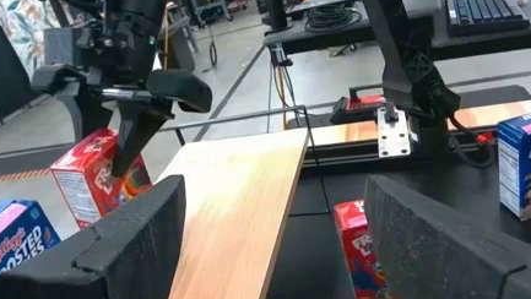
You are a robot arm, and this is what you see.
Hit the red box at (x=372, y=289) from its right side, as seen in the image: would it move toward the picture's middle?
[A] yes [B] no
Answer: [A]
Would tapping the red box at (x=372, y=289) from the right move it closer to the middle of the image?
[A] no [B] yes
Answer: [B]
